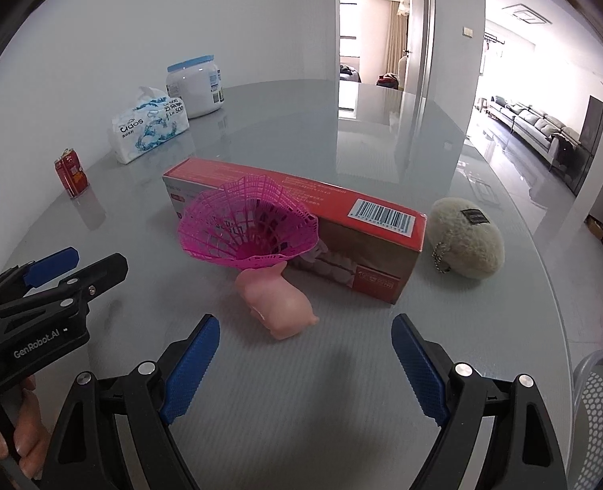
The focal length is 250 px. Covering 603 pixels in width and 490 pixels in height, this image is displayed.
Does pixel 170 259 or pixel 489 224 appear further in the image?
pixel 170 259

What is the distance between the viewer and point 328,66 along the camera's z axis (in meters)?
1.647

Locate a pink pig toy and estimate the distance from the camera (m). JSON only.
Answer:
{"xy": [278, 301], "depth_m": 0.122}

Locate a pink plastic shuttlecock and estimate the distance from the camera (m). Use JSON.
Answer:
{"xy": [248, 226], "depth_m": 0.154}

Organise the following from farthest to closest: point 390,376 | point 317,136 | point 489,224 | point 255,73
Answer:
1. point 255,73
2. point 317,136
3. point 489,224
4. point 390,376

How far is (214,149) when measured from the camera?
0.338m

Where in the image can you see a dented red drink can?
(72, 172)

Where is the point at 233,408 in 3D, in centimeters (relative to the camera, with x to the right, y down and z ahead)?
(-3.8, 8.8, 10.9)

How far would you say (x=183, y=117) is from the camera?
405mm

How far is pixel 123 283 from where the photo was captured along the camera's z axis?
169 mm

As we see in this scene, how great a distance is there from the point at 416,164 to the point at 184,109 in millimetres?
435

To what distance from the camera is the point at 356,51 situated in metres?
4.041

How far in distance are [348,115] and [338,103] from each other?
112 mm

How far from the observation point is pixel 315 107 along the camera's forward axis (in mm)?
484

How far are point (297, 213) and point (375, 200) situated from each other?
0.049 m

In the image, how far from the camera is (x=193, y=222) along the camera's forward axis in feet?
0.400

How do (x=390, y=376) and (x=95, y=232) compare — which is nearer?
(x=390, y=376)

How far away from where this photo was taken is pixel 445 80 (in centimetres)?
138.0

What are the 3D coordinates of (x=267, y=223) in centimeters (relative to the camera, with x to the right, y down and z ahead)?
(-2.1, -1.3, 15.3)

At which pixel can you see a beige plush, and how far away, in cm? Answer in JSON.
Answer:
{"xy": [466, 238], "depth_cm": 14.2}

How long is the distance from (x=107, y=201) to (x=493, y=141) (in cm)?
429.1
